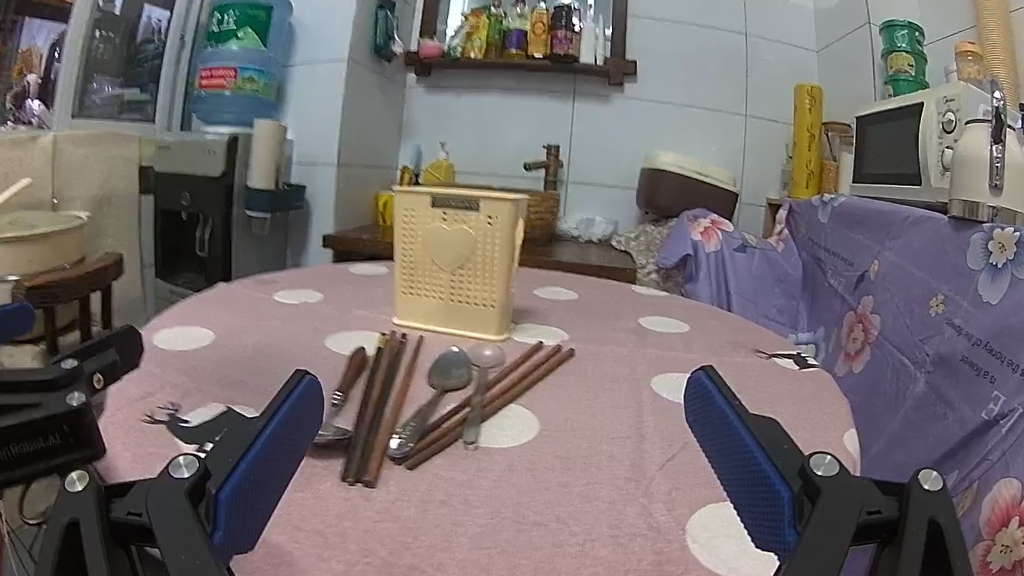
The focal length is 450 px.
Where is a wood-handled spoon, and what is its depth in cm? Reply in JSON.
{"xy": [341, 397], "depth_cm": 30.5}
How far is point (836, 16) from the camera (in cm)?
102.7
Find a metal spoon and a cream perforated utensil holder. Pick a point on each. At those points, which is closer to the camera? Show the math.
Metal spoon: pixel (449, 369), depth ≈ 35.6 cm
Cream perforated utensil holder: pixel (457, 258), depth ≈ 46.5 cm
Compare the depths: 35.6 < 46.5
Closer to the camera: metal spoon
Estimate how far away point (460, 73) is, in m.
1.455
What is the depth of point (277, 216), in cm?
113.3
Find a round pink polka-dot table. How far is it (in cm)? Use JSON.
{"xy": [560, 543], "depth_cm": 18.1}
